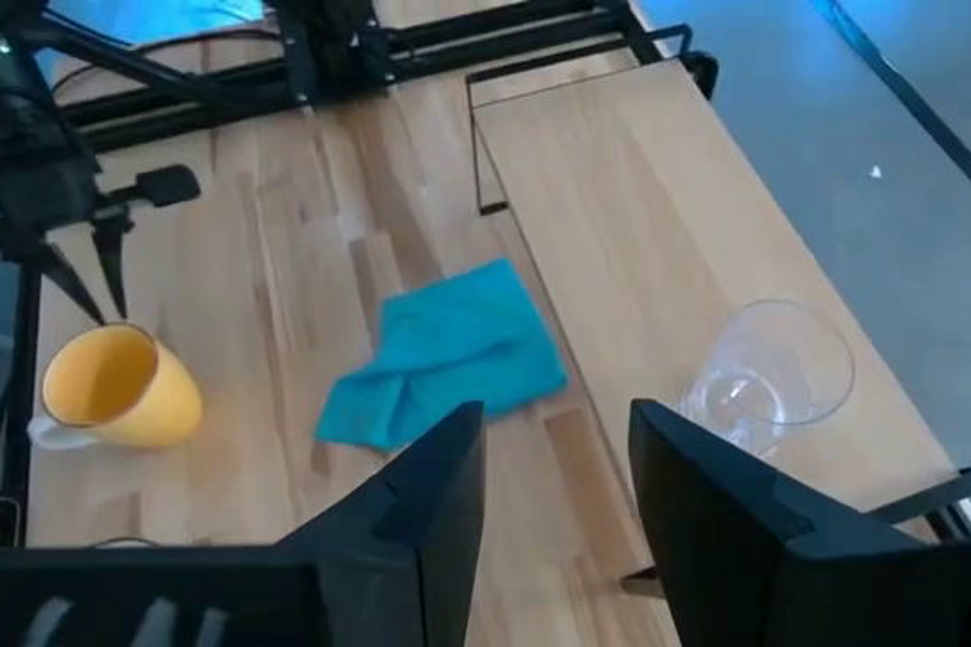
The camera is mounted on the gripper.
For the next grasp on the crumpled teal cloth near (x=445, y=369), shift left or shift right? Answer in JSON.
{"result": "left"}

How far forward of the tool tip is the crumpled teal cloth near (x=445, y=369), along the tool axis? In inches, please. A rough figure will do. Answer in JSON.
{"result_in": 16}

